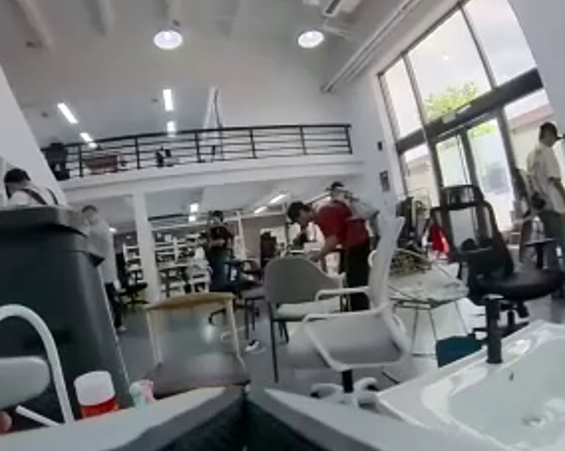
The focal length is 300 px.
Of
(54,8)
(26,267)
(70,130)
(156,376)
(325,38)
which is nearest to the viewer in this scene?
(26,267)

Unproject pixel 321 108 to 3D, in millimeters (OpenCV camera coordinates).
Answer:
(934, -2723, 6821)

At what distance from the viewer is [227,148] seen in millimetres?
6200

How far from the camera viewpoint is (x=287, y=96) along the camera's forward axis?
6.529m

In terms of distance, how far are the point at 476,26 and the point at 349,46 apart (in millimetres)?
2608

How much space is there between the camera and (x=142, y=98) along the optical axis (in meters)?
5.569

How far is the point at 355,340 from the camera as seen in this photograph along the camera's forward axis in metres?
1.118

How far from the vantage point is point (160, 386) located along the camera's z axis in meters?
0.908

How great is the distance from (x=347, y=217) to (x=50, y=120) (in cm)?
624.8

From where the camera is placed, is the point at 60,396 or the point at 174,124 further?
the point at 174,124

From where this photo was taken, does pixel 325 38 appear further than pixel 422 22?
Yes

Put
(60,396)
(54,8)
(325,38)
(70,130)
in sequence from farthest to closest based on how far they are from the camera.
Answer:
(325,38) → (70,130) → (54,8) → (60,396)

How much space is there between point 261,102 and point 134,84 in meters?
2.703

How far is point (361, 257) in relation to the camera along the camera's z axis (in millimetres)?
2543

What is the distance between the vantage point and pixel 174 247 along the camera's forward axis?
5.788 metres

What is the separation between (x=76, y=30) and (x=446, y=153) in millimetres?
7443

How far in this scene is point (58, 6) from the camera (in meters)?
3.820

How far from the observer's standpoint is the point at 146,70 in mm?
5322

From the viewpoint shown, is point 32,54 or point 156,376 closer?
point 156,376

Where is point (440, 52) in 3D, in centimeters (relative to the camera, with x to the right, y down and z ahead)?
(287.9, -307.6, 479.2)

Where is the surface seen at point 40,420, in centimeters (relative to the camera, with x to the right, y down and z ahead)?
(-40.1, 33.2, 35.1)

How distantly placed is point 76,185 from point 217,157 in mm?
3035

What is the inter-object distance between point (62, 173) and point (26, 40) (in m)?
2.887
